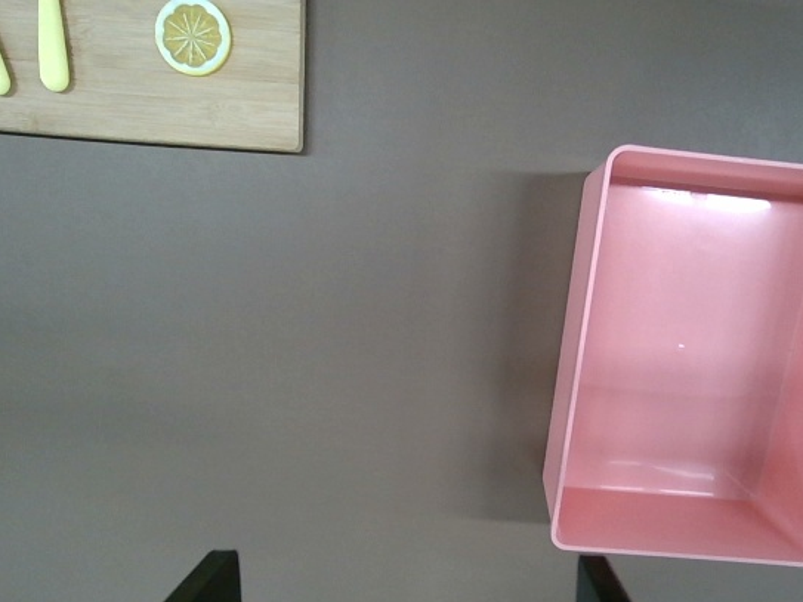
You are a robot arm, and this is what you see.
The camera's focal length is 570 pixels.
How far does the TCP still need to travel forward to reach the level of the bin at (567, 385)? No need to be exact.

That'd be 31 cm.

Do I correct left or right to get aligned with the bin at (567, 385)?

Going by the photo, right.

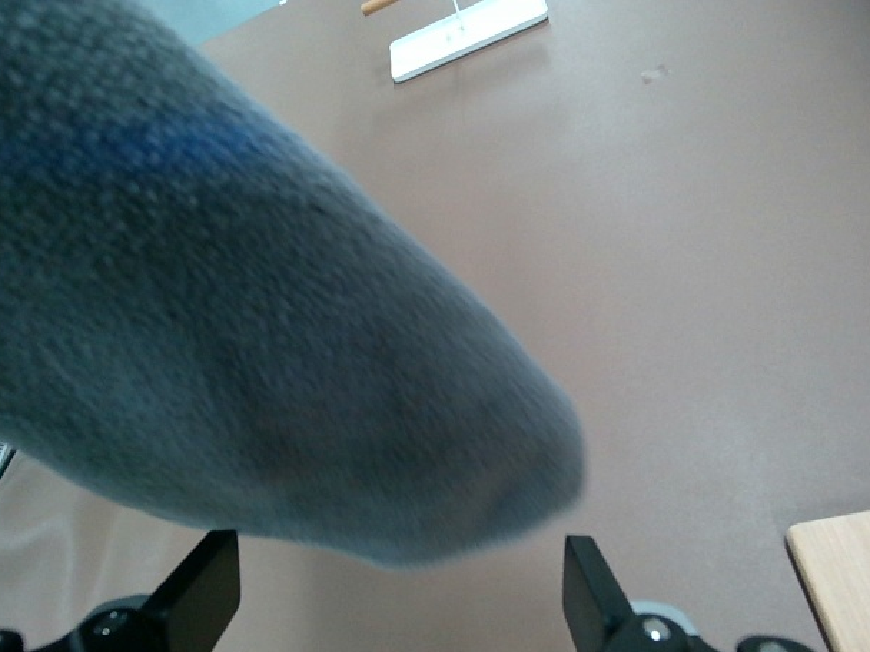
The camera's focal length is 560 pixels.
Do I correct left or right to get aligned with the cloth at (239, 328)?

Going by the photo, left.

